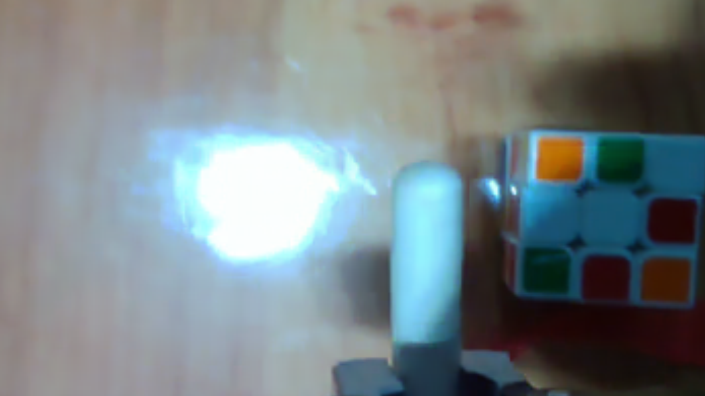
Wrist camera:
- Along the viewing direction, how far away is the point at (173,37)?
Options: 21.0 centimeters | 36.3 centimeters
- 36.3 centimeters
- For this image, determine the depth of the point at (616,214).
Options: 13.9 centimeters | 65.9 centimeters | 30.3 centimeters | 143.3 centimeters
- 30.3 centimeters
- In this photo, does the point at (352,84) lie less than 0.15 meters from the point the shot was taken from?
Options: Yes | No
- No
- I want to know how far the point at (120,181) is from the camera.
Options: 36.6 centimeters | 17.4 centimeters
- 36.6 centimeters
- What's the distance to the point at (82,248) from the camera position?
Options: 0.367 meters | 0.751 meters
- 0.367 meters
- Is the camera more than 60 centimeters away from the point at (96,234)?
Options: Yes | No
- No
